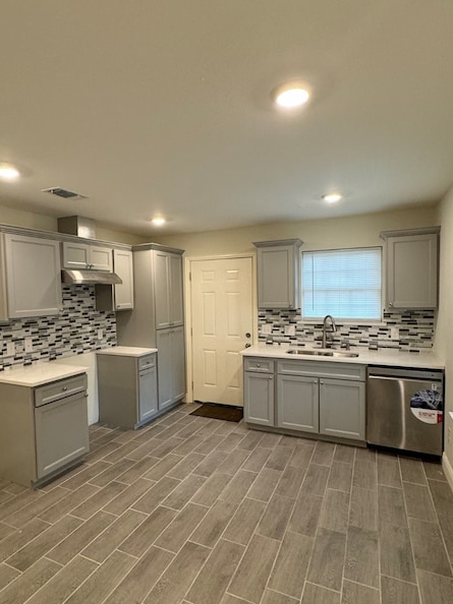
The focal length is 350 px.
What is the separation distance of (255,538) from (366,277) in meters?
3.10

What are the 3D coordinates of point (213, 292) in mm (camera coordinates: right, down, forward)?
(-216, -126, 5003)

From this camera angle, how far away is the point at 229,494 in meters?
2.76

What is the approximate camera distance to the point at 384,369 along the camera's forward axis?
11.7 ft

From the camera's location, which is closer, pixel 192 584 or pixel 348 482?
pixel 192 584

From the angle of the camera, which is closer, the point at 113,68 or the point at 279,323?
the point at 113,68

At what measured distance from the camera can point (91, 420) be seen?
4194mm

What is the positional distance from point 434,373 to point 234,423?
7.22ft

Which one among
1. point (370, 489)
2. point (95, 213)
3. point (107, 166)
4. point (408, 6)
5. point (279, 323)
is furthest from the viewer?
point (279, 323)

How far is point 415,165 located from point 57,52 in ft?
7.93

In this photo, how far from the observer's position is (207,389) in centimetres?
506

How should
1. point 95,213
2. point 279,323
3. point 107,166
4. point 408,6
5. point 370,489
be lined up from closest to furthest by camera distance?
point 408,6, point 107,166, point 370,489, point 95,213, point 279,323

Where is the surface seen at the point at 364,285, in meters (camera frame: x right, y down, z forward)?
(1.61, -0.19, 4.31)

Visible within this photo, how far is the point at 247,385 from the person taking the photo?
162 inches

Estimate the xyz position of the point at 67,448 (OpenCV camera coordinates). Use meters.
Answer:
(-1.46, 1.35, 3.03)

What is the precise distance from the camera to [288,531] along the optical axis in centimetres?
237

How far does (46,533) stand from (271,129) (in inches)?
115

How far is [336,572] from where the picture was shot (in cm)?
202

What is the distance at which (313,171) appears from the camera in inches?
105

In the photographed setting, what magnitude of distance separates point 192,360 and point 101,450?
195 cm

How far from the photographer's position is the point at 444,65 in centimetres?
151

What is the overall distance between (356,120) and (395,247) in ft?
7.26
